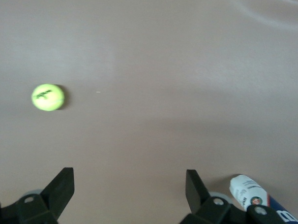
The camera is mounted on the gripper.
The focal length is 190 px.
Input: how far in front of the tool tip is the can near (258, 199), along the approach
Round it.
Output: 0.28 metres
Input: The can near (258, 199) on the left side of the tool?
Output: No
